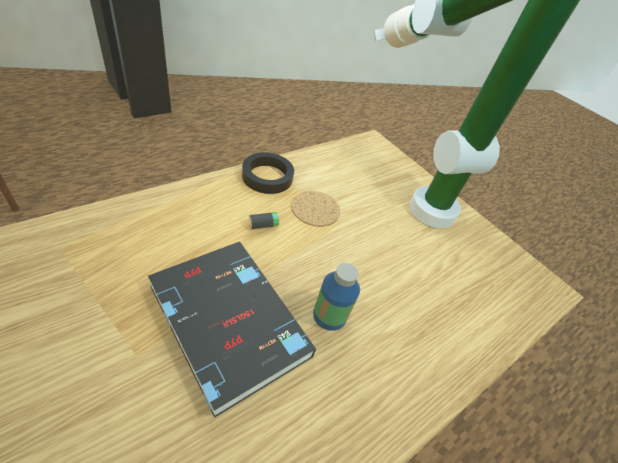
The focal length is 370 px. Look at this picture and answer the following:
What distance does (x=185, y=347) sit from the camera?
0.473 meters

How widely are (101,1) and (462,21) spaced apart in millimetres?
2267

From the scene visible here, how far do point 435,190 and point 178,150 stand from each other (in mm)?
1917

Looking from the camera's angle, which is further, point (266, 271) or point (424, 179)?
point (424, 179)

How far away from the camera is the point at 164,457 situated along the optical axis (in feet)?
1.353

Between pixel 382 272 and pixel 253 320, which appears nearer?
pixel 253 320

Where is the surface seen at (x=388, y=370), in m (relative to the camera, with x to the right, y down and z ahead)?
(0.112, 0.198, 0.527)

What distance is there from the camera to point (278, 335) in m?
0.506

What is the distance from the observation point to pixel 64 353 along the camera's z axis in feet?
1.540

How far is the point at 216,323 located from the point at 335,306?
163 mm

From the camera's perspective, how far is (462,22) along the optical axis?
68.2 centimetres

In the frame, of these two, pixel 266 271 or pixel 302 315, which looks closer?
pixel 302 315

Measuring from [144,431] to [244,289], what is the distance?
0.690 ft

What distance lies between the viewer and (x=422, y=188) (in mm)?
780

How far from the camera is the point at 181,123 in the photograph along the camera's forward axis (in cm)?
247.6

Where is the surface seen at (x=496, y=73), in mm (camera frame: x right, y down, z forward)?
(283, -238, 561)

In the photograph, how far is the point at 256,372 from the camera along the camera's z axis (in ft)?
1.531
